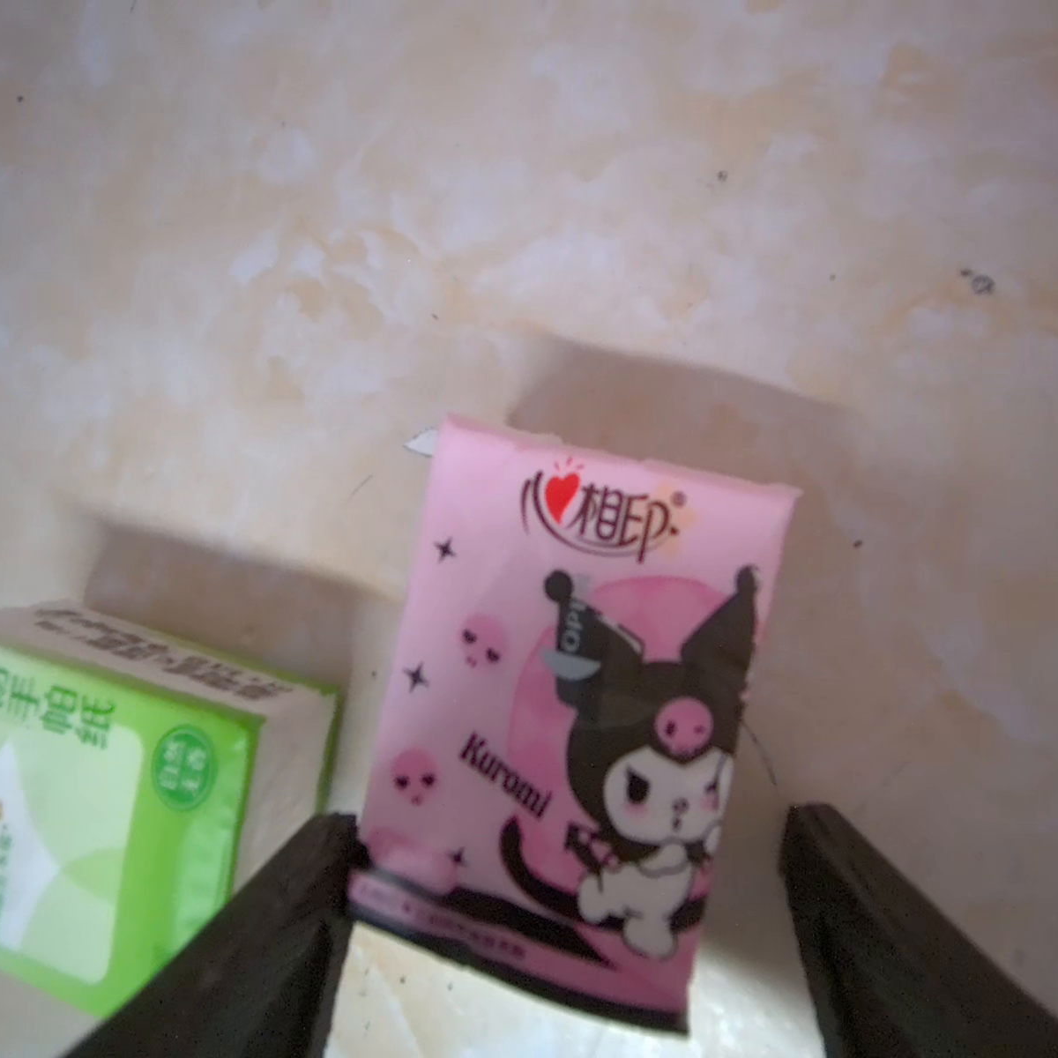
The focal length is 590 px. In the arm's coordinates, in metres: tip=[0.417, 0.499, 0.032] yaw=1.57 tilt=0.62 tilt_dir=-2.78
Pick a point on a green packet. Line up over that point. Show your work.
Green packet: at (79, 807)
Where the gripper would land: (564, 862)
Offset right in the image ~ -0.080 m
Offset up in the image ~ 0.006 m
Image right, in the arm's axes = (cos(yaw), sin(yaw)) = (cos(1.57), sin(1.57)) = (0.001, 1.000)
Image up, in the arm's axes = (-sin(yaw), cos(yaw)) = (-1.000, 0.001)
Move = offset right * image right + offset up * image up = -0.080 * (0.001, 1.000) + 0.006 * (-1.000, 0.001) = (-0.006, -0.080) m
Target = tip + move = (0.417, 0.499) + (-0.006, -0.080) = (0.411, 0.419) m
Length of the move = sqrt((-0.006)**2 + (-0.080)**2) = 0.080 m
Lined up to begin with (within 0.02 m)? 0.080 >= 0.02, so no
